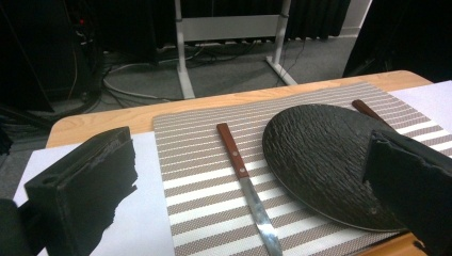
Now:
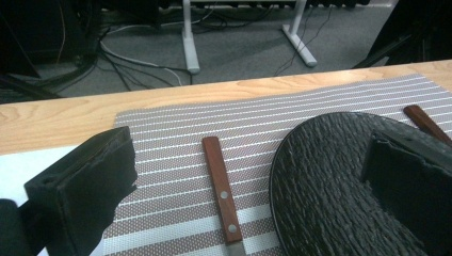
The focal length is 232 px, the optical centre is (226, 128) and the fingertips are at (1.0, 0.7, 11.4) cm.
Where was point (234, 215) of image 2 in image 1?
[243, 163]
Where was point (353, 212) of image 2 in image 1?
[316, 159]
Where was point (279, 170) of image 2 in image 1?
[268, 137]
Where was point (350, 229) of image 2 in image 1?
[314, 166]
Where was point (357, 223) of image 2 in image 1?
[319, 164]
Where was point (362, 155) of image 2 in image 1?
[322, 129]
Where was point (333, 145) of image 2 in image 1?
[302, 124]
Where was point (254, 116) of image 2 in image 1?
[250, 113]
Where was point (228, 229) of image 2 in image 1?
[239, 171]
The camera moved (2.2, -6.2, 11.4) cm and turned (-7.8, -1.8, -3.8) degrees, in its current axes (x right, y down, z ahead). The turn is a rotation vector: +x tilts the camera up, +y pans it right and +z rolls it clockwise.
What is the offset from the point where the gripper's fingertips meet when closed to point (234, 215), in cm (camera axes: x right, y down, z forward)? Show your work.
In image 1: (243, 163)
Lens distortion: small
Corrected for the turn = (243, 163) rotated by (7.8, 1.8, 3.8) degrees = (249, 133)
Parallax in y = 133 - 215 = -82 px
Pixels from centre = 133 - 128 = 5 px
Depth = (focal length * move down - pixels from centre * move ahead) / parallax = (232 * (-6.2) - 5 * 11.4) / (-82) = (-1438.4 - 57) / (-82) = -1495.4 / (-82) = 18.2 cm
Right of the camera = (x - centre x) * depth / focal length = (234 - 226) * 18.2 / 232 = 0.6 cm
Down from the camera = (y - centre y) * depth / focal length = (215 - 128) * 18.2 / 232 = 6.8 cm
Offset = (right, down, depth) - fingertips = (0.6, 6.8, 18.2) - (1.0, 0.7, 11.4) = (-0.4, 6.1, 6.8) cm
Between the fingers? no
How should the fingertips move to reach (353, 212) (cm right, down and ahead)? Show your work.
In image 1: (316, 159)
Lens distortion: small
Corrected for the turn = (316, 159) rotated by (7.8, 1.8, 3.8) degrees = (322, 134)
Parallax in y = 134 - 212 = -78 px
Pixels from centre = 134 - 128 = 6 px
Depth = (focal length * move down - pixels from centre * move ahead) / parallax = (232 * (-6.2) - 6 * 11.4) / (-78) = (-1438.4 - 68.4) / (-78) = -1506.8 / (-78) = 19.3 cm
Right of the camera = (x - centre x) * depth / focal length = (353 - 226) * 19.3 / 232 = 10.6 cm
Down from the camera = (y - centre y) * depth / focal length = (212 - 128) * 19.3 / 232 = 7.0 cm
Offset = (right, down, depth) - fingertips = (10.6, 7.0, 19.3) - (1.0, 0.7, 11.4) = (9.6, 6.3, 7.9) cm
Between the fingers? no
